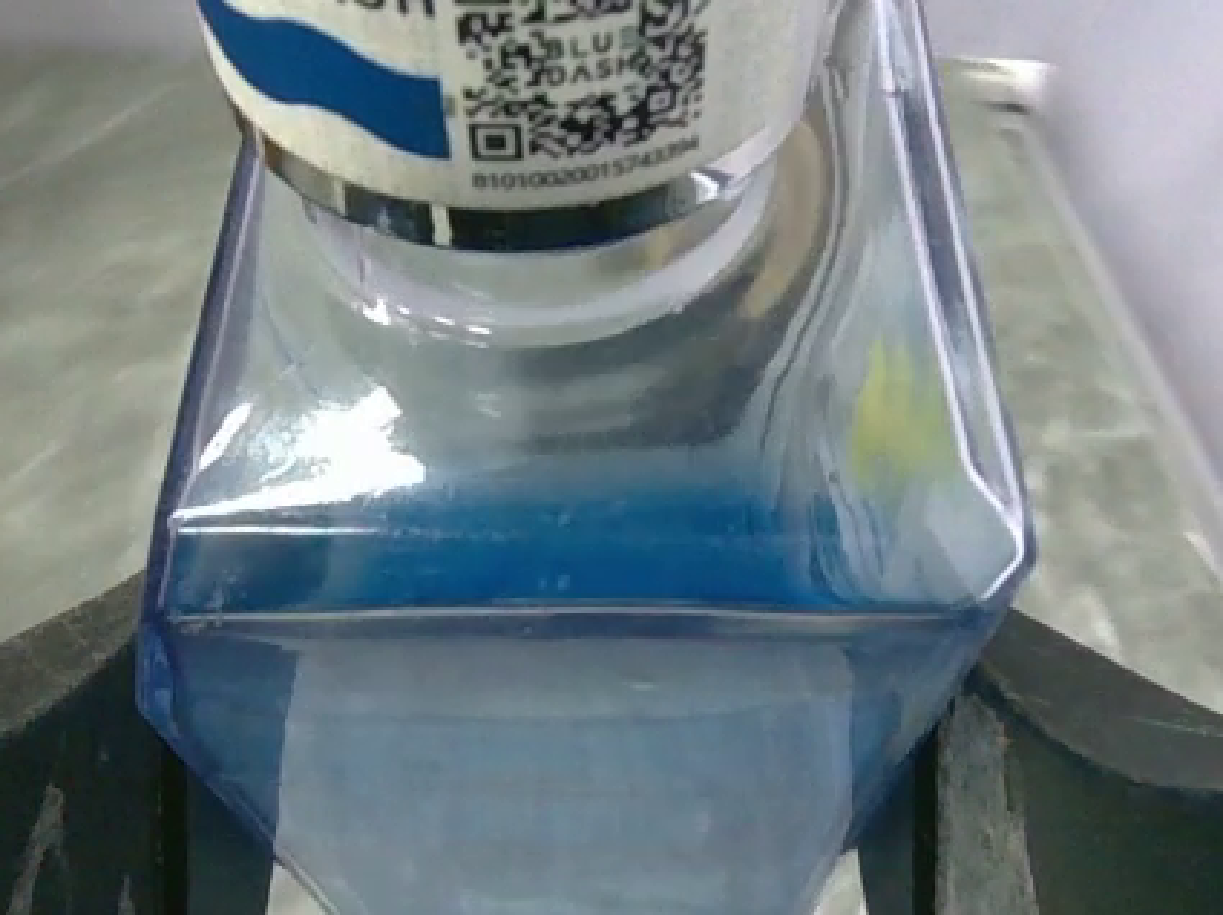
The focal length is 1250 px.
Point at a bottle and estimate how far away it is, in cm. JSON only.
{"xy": [591, 551], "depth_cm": 7.2}
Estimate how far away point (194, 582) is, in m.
0.07
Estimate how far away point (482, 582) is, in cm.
7.1
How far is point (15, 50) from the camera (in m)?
0.51
